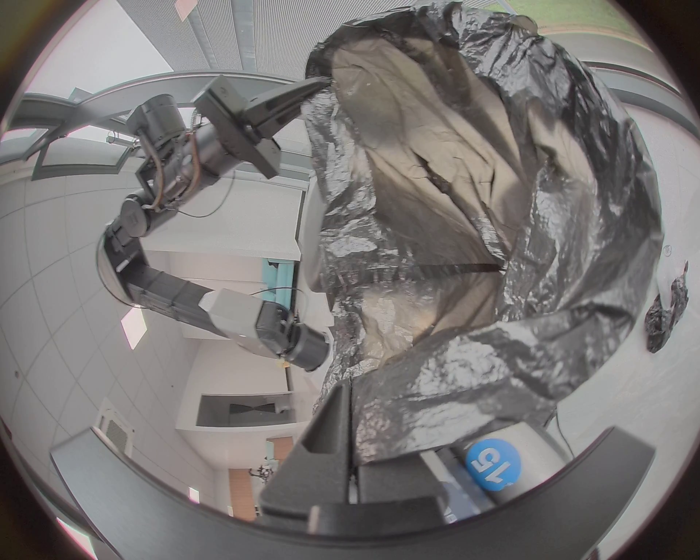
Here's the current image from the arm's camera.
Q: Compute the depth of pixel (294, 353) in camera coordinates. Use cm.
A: 32.3 centimeters
